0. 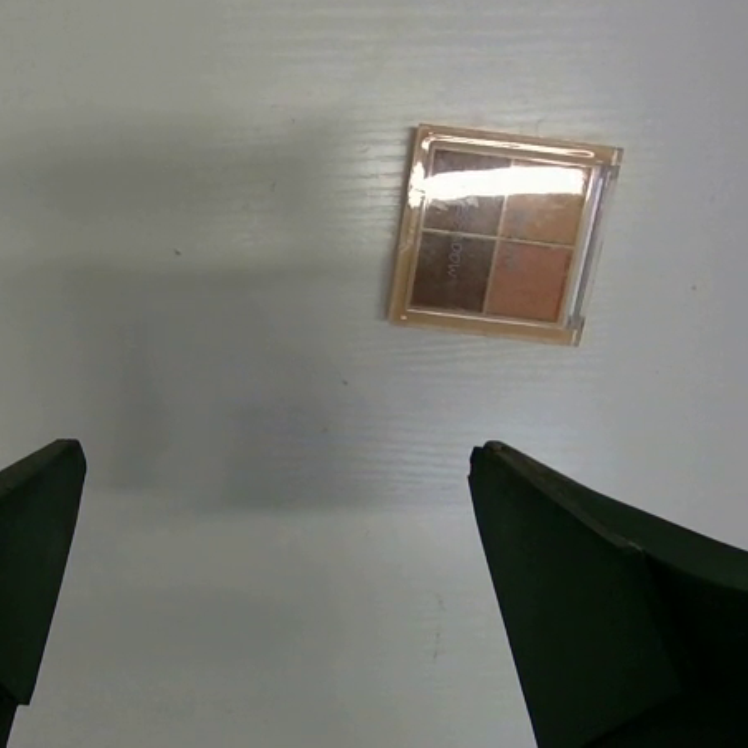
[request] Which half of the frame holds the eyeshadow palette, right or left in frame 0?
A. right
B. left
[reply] A.
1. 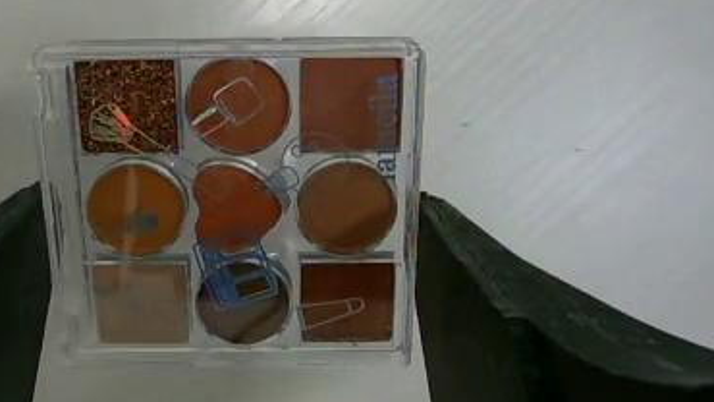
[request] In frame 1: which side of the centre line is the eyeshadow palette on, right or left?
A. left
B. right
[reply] A.
